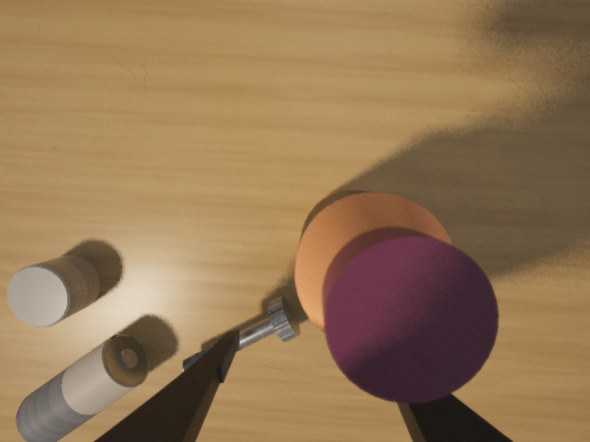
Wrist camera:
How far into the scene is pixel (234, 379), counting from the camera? Around 161 mm
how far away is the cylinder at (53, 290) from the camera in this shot Around 138 mm
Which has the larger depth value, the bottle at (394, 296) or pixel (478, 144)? Pixel (478, 144)
